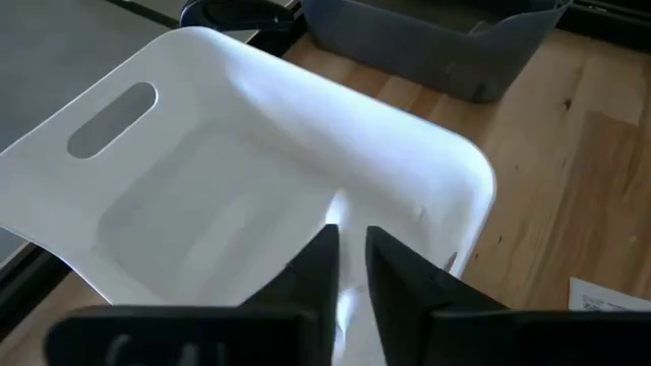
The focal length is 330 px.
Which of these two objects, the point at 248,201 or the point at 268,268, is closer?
the point at 268,268

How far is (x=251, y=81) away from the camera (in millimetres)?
203

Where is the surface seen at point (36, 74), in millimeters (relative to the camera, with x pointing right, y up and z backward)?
(-1369, 522, -1530)

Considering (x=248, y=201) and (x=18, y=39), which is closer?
(x=248, y=201)

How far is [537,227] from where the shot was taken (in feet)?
0.646

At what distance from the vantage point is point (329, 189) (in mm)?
215

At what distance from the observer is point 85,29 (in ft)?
5.508

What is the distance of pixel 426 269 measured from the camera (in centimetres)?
7.4

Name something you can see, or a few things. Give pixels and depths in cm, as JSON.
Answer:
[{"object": "white bin", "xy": [203, 203], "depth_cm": 21.6}]

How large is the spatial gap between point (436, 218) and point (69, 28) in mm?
2225

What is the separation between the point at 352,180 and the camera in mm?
213

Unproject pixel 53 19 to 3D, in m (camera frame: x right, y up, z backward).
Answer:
(-1.466, 0.888, -1.743)

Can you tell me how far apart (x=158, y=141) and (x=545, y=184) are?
25.2cm

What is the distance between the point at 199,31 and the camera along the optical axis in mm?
187

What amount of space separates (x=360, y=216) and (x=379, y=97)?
0.107m

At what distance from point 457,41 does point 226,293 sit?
21.1 centimetres

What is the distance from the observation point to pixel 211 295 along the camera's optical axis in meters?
0.186
